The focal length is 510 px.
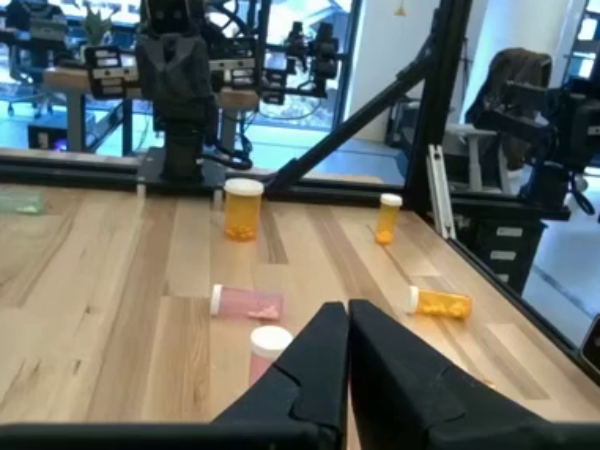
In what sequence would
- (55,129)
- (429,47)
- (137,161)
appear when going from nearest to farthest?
(429,47) → (137,161) → (55,129)

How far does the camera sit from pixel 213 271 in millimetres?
533

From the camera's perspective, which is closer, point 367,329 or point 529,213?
point 367,329

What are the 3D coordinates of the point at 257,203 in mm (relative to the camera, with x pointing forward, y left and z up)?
(628, 53, 26)

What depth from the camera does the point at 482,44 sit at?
4216 mm

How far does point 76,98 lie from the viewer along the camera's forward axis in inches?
75.81

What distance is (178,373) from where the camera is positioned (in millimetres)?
371

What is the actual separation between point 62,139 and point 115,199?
2.211 meters

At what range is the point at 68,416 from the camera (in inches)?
12.46

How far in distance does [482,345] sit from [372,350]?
0.425 metres

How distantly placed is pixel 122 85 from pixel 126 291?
24.7 centimetres

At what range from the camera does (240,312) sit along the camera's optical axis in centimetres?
45.8

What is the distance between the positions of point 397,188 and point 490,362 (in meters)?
0.458

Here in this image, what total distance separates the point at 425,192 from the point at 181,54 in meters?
0.448

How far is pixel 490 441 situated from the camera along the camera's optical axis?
4.3 centimetres

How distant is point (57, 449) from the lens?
1.39 inches

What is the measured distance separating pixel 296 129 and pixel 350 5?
4.273ft

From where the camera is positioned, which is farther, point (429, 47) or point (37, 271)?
point (429, 47)

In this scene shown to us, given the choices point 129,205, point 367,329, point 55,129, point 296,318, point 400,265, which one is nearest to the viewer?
point 367,329

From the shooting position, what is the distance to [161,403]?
13.39 inches

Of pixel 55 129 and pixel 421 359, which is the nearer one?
pixel 421 359

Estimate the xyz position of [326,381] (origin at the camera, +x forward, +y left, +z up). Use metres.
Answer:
(0.069, -0.004, -0.021)

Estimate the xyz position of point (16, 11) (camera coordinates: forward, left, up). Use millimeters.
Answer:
(3504, 1958, 1472)
